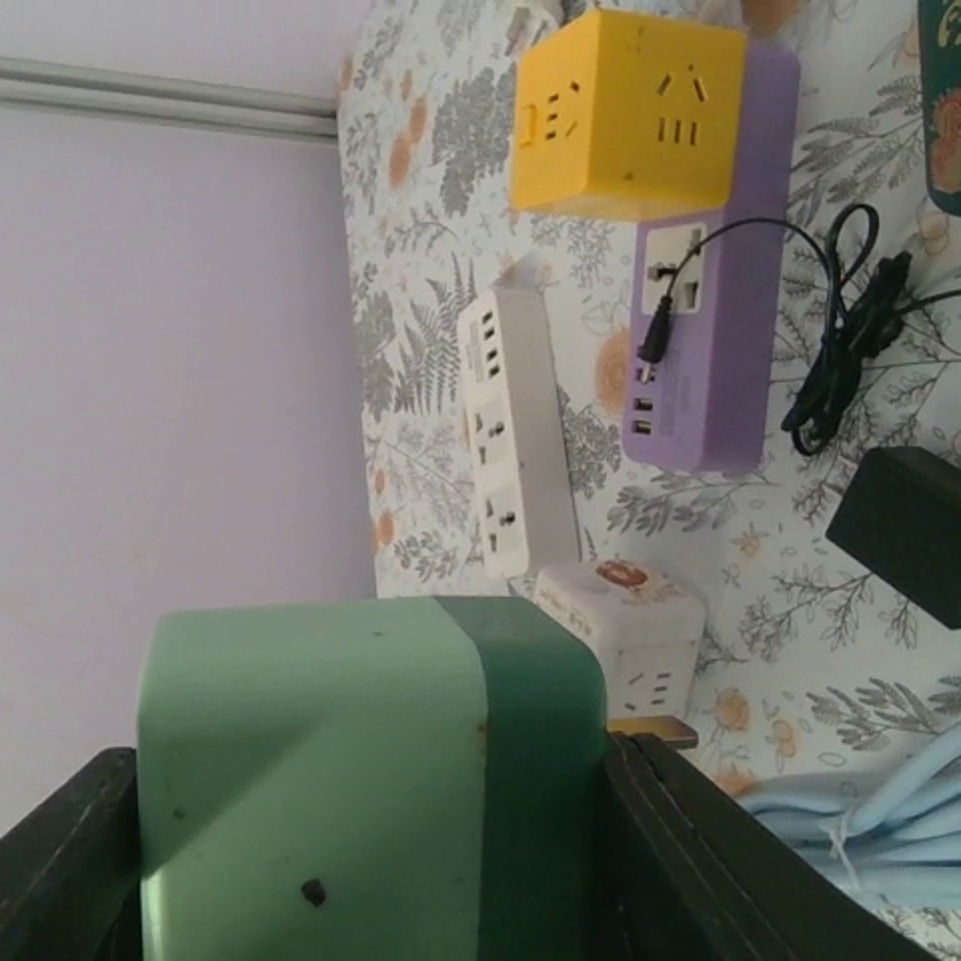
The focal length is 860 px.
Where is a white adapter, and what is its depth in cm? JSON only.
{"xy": [523, 499], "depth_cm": 44.8}
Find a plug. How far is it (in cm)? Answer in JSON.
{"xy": [925, 525], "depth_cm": 24.9}
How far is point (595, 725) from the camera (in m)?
0.085
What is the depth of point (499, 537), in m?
0.471
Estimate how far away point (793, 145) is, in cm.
31.9
